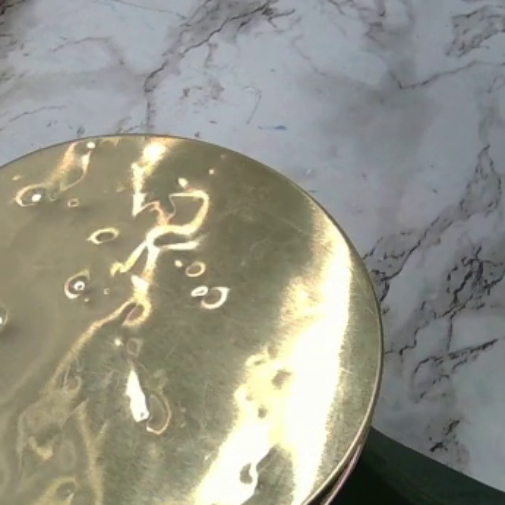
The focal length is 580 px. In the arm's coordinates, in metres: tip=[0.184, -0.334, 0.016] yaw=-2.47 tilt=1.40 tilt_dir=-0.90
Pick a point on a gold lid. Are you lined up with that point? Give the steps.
Gold lid: pixel (128, 353)
Spot straight below the gripper: (141, 404)
Gap right in the picture ~ -0.002 m
Gap up in the picture ~ -0.018 m, after correcting for the viewing angle (in raw pixels, the point is above the landing spot)
Picture right, in the arm's axes = (cos(yaw), sin(yaw)) = (cos(-2.47), sin(-2.47)) = (-0.783, -0.622)
Picture up, in the arm's axes = (-sin(yaw), cos(yaw)) = (0.622, -0.783)
Move = gap right * picture right + gap up * picture up = -0.002 * (-0.783, -0.622) + (-0.018) * (0.622, -0.783) = (-0.010, 0.015) m
New position = tip + move = (0.184, -0.334) + (-0.010, 0.015) = (0.174, -0.319) m
Length of the move = sqrt((-0.010)**2 + 0.015**2) = 0.018 m
Lined up (within 0.02 m)? 0.018 < 0.02, so yes
